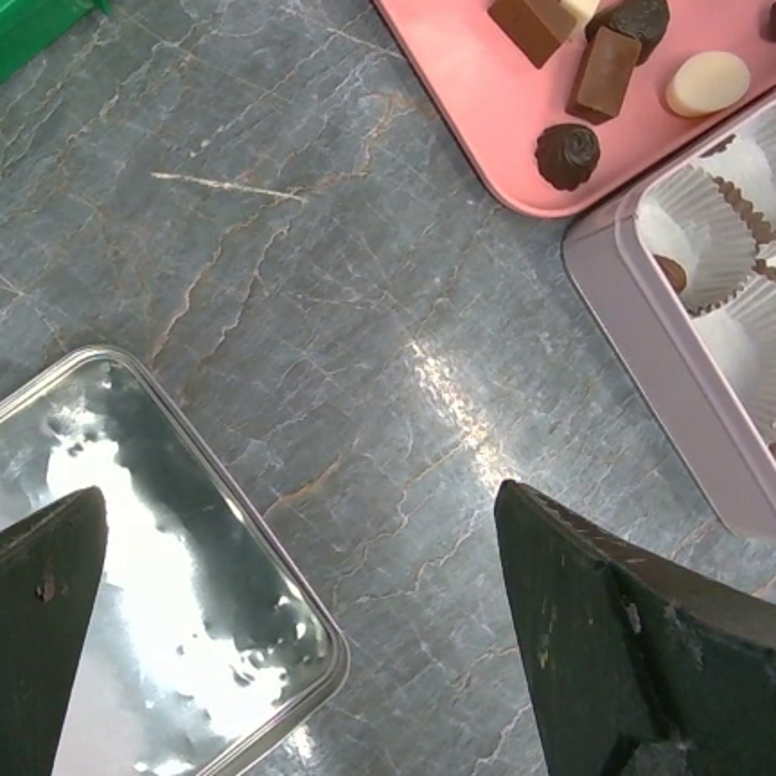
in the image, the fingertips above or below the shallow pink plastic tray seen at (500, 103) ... below
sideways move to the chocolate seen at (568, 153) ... 11.7 centimetres to the right
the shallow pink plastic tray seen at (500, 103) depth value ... 31.9 centimetres
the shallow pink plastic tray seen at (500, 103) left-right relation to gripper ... right
